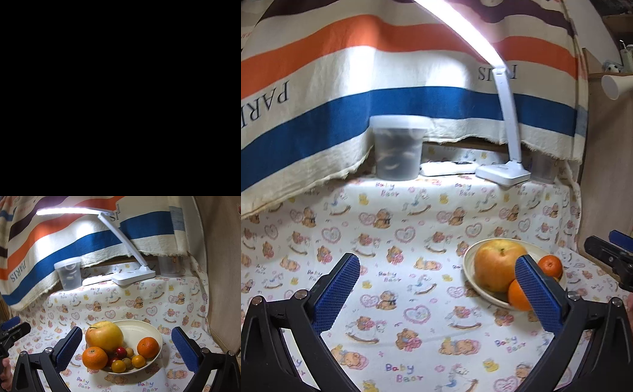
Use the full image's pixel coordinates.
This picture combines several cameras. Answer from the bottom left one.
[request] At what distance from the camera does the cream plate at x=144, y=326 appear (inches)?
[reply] It's 11.9 in away.
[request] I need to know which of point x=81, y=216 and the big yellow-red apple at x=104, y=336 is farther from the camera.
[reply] That's point x=81, y=216.
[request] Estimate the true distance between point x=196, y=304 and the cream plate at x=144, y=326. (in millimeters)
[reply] Around 191 mm, point to point.
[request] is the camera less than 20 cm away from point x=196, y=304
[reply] No.
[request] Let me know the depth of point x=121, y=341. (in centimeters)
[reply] Maybe 22.8 cm.
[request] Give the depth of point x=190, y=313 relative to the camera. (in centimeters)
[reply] 28.4 cm or so.
